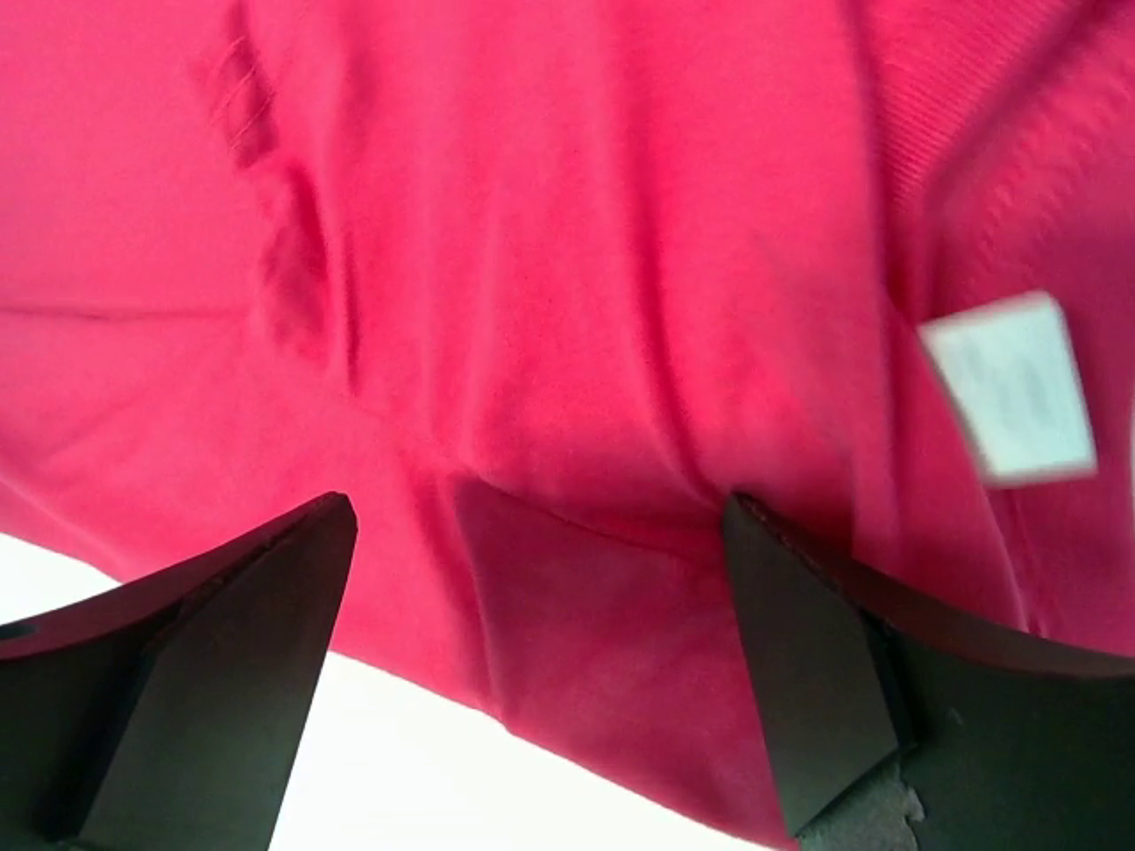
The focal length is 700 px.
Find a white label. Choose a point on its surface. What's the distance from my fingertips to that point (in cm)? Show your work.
Where the fingertips would meet: at (538, 513), depth ~ 14.9 cm
White label: at (1011, 387), depth ~ 11.4 cm
Ahead = object depth - fingertip depth = 11.4 - 14.9 = -3.5 cm
Right of the fingertips ~ 8.0 cm
Down from the fingertips ~ -2.5 cm
Distance = sqrt(ahead**2 + right**2 + down**2) = sqrt((-3.5)**2 + 8.0**2 + (-2.5)**2) = 9.1 cm
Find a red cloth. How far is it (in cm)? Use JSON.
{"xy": [568, 320], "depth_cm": 15.0}
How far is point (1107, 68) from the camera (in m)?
0.10
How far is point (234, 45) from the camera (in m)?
0.18
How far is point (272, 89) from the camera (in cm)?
17.8
